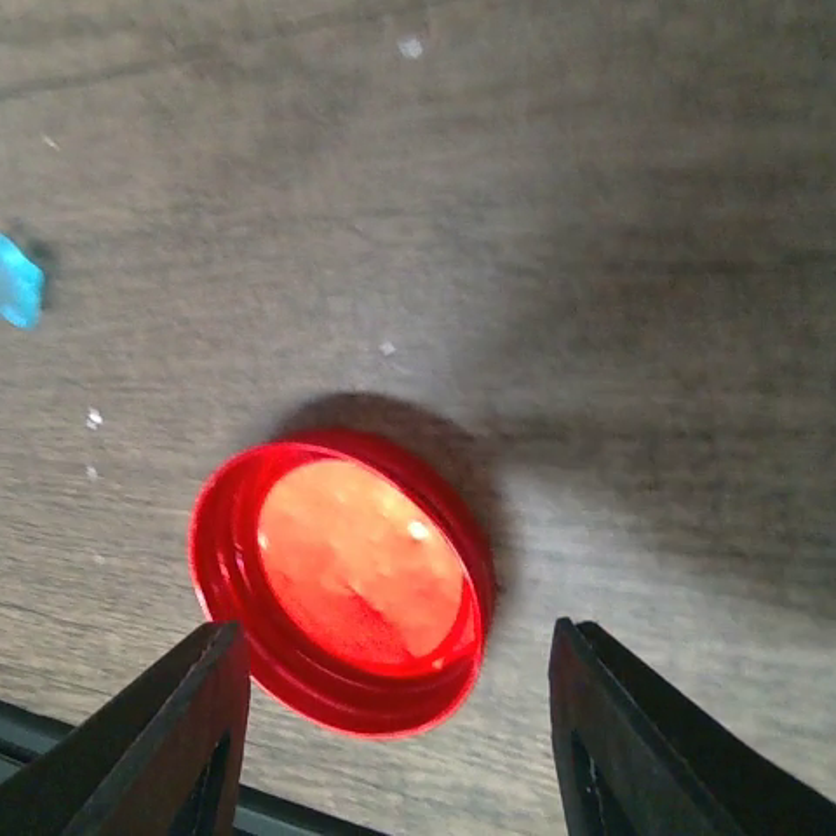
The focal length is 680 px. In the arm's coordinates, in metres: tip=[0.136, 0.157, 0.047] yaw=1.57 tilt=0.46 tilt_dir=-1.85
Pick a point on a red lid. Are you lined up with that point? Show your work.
Red lid: pixel (333, 544)
Spot straight below the gripper: (467, 566)
Offset right in the picture ≈ -0.032 m
Offset up in the picture ≈ -0.007 m (as if seen from straight overhead; perspective puts the point's pixel above the landing spot)
Picture right, in the arm's axes = (cos(yaw), sin(yaw)) = (cos(1.57), sin(1.57)) = (0.001, 1.000)
Picture up, in the arm's axes = (-sin(yaw), cos(yaw)) = (-1.000, 0.001)
Move = offset right × picture right + offset up × picture up = -0.032 × (0.001, 1.000) + (-0.007) × (-1.000, 0.001) = (0.007, -0.032) m
New position = tip + move = (0.136, 0.157) + (0.007, -0.032) = (0.143, 0.125) m
Length of the move = √(0.007² + (-0.032)²) = 0.033 m
Lined up (within 0.02 m)? 0.033 ≥ 0.02, so no
